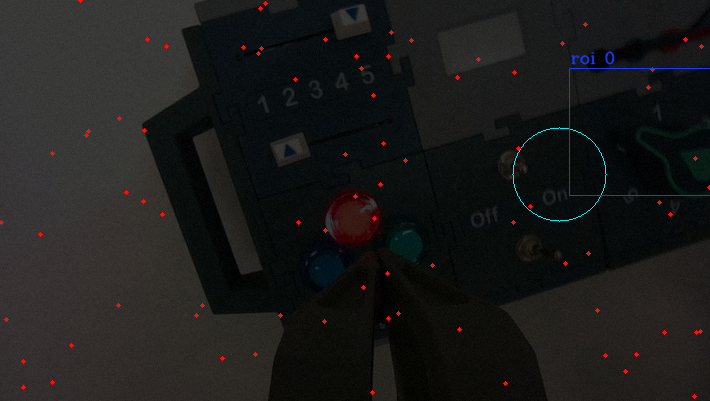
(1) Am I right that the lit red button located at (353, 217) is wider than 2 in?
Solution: No
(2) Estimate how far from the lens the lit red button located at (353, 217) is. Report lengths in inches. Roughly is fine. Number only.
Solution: 8
